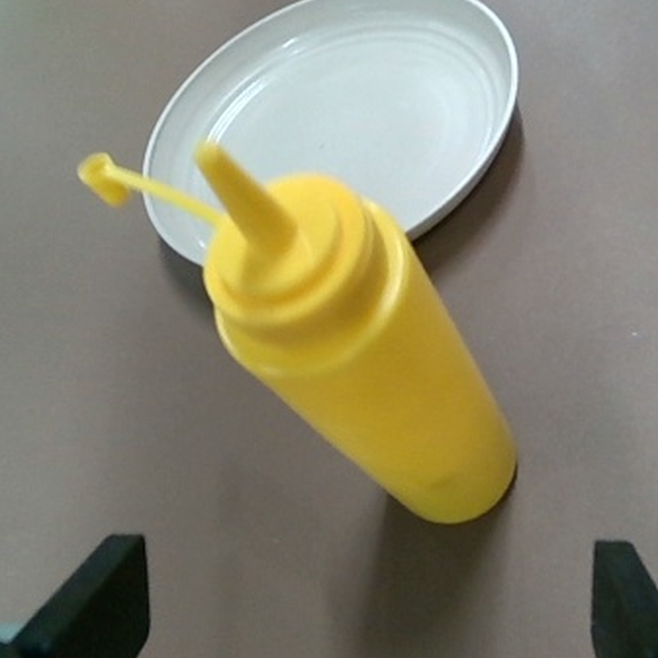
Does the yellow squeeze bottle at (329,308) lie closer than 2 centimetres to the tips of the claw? No
